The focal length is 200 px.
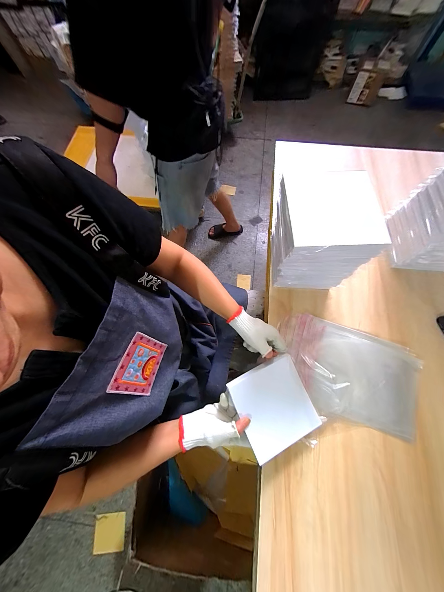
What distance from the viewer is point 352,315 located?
0.505 meters

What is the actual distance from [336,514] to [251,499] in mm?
611

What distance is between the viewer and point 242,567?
608 mm

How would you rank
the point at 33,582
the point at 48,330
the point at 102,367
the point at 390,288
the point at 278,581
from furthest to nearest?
the point at 33,582
the point at 390,288
the point at 278,581
the point at 102,367
the point at 48,330

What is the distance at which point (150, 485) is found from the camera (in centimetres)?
82.6

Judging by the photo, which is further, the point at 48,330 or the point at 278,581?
the point at 278,581

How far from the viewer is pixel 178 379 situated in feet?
1.380

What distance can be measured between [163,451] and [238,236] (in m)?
1.414

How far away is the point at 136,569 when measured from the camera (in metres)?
0.900

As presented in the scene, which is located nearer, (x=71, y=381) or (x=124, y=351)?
(x=71, y=381)

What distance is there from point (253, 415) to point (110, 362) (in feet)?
0.956

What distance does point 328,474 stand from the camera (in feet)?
1.316

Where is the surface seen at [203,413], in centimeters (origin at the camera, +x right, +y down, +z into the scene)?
(-3.7, 24.2, 40.3)

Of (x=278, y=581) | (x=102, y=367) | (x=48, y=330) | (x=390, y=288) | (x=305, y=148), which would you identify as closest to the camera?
(x=48, y=330)

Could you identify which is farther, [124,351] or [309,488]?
[309,488]

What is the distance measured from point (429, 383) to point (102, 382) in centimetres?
66.3

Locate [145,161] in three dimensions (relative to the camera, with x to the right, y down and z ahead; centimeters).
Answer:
(-52.8, -92.9, 136.0)

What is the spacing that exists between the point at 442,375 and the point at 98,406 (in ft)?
2.280

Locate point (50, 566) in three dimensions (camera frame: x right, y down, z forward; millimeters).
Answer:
(-796, 1258, 912)

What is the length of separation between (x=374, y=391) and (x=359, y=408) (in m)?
0.054

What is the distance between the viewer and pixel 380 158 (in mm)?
694

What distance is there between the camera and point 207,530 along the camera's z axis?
70.6 centimetres

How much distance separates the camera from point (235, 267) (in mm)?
1449
